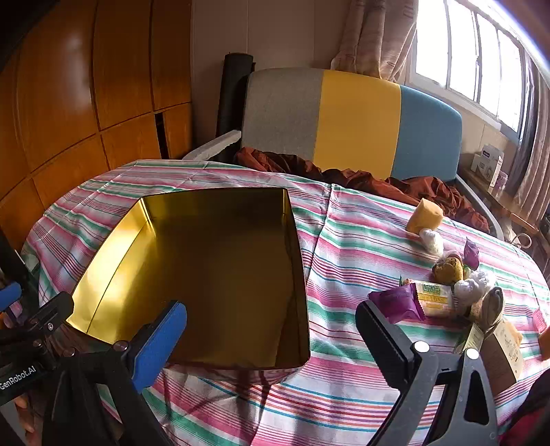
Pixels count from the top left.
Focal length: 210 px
Could you estimate how far the purple packet at 395,303 is from the camera? Use millimetres.
Answer:
About 198 millimeters
Depth reading at the yellow sponge-like cake at 424,215? Use millimetres.
Answer:
About 315 millimeters
How far from the camera would you say the rust-red cloth at 361,178 is? Use millimetres.
Answer:
About 463 millimeters
Could you check which is nearer to the camera, the yellow-green wrapped bar at 435,298 or point 269,136?
Answer:
The yellow-green wrapped bar at 435,298
